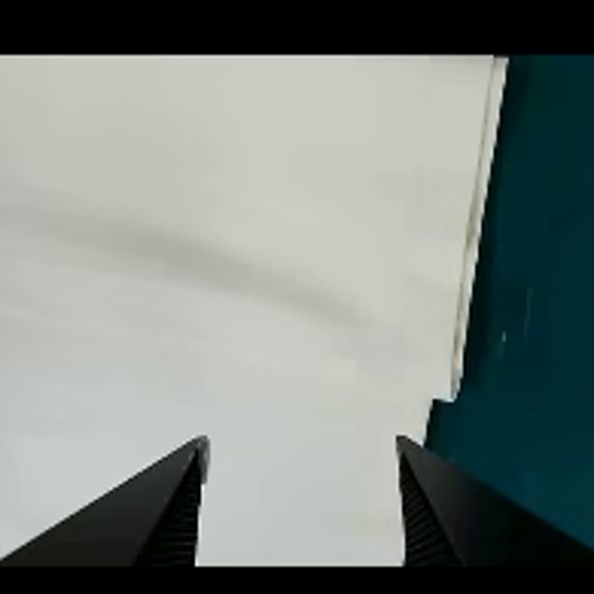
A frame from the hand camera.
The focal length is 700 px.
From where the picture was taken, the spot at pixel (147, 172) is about 30.1 cm away.
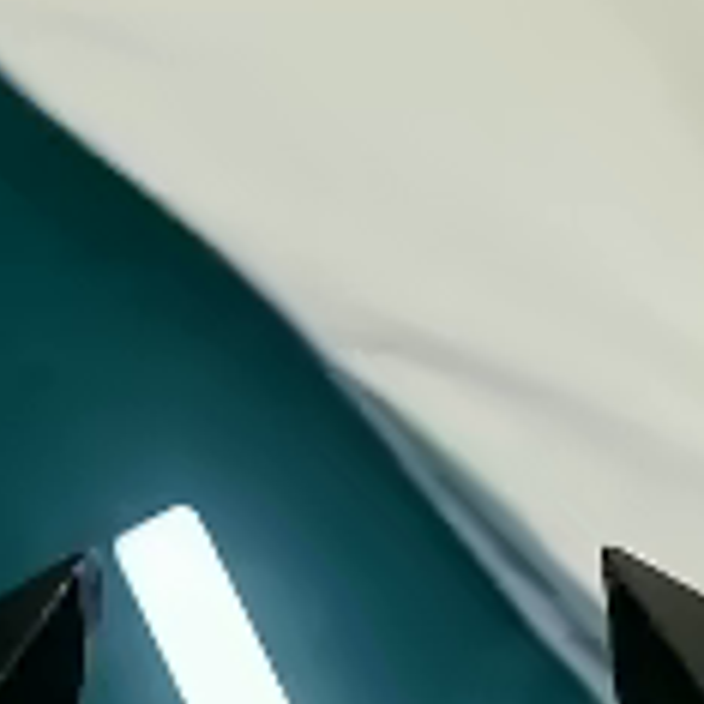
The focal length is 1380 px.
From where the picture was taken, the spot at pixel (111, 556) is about 38.9 cm away.
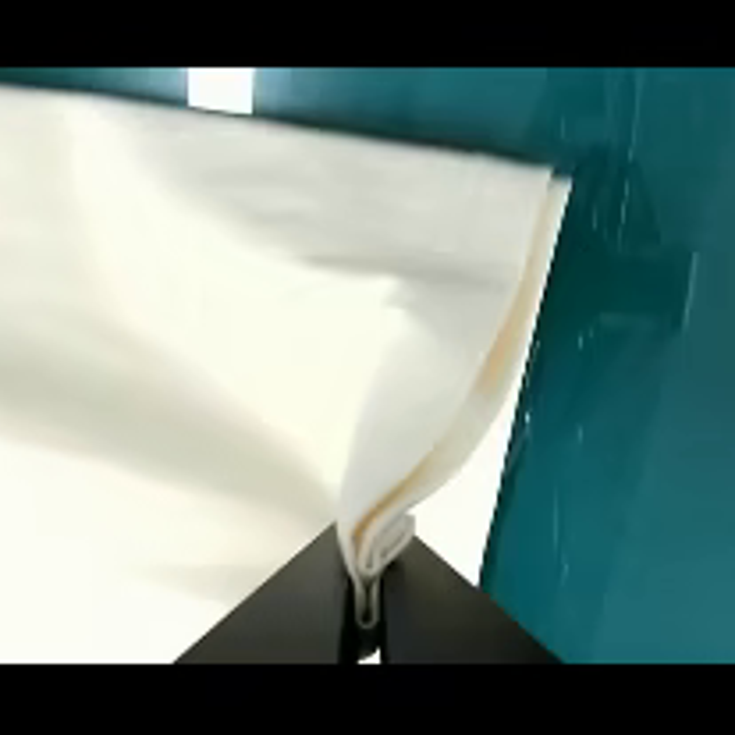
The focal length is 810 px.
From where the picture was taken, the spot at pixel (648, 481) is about 24.4 cm away.
